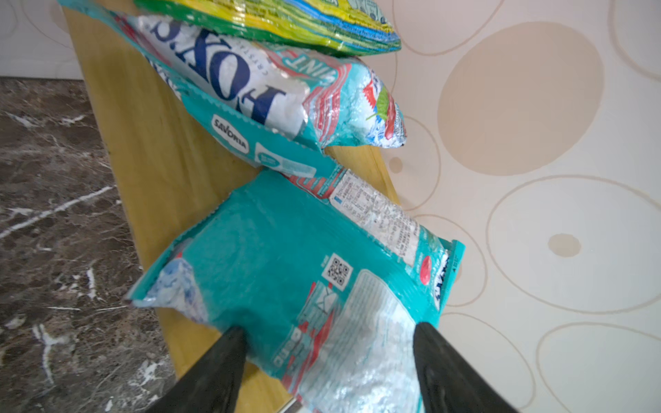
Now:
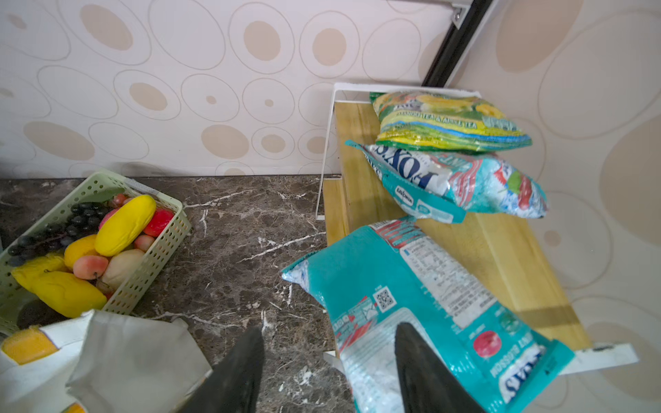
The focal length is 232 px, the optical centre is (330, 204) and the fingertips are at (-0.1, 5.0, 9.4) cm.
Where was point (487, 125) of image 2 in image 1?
[352, 4]
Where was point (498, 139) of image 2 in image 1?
[366, 32]
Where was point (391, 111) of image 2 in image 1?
out of view
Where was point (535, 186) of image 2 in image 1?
[396, 105]
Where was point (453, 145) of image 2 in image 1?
[303, 34]
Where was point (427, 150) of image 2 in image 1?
[259, 40]
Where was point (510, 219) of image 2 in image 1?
[366, 150]
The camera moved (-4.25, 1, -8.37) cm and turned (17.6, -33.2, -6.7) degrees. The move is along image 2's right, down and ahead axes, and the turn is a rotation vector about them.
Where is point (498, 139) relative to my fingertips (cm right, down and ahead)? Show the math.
Match in image 1: (366, 32)
Lens distortion: small
Corrected for the turn = (366, 32) rotated by (-17.6, 33.2, 6.7) degrees = (536, 105)
Disparity in x = 536 - 498 = 38 px
Pixels from centre = 536 - 330 = 206 px
Depth = (focal length * move right - pixels from centre * move ahead) / disparity = (232 * (-4.25) - 206 * (-8.37)) / 38 = (-986 - (-1724.22)) / 38 = 738.22 / 38 = 19.4 cm
Right of the camera ≈ 14.1 cm
Down from the camera ≈ -5.1 cm
Offset = (right, down, depth) - fingertips = (14.1, -5.1, 19.4) - (-0.1, 5.0, 9.4) = (14.2, -10.1, 10.0) cm
If I closed now, would that point be between the fingertips? no
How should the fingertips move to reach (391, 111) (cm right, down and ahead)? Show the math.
Match in image 1: out of view, so can't triangulate
Estimated depth ≈ 22.6 cm
Right of the camera ≈ 5.9 cm
Down from the camera ≈ -8.5 cm
Offset = (right, down, depth) - fingertips = (5.9, -8.5, 22.6) - (-0.1, 5.0, 9.4) = (6.0, -13.5, 13.2) cm
If I closed now, would that point be between the fingertips? no
